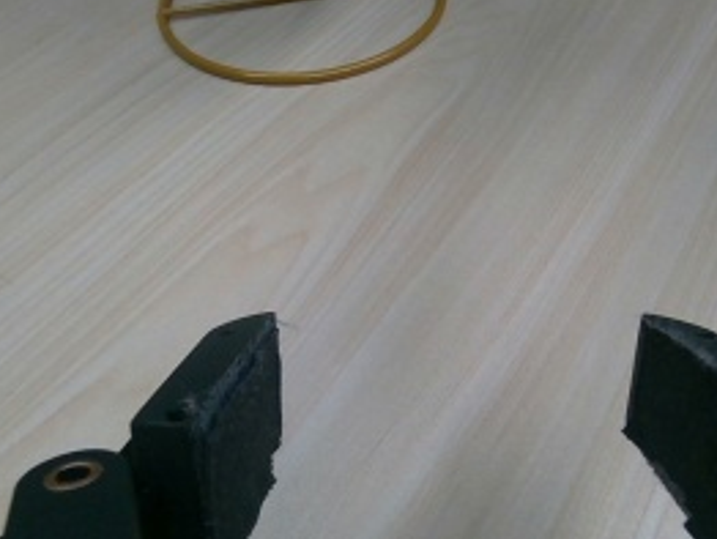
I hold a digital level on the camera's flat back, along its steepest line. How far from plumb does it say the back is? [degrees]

52

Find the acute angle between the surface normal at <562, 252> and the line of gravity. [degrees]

0

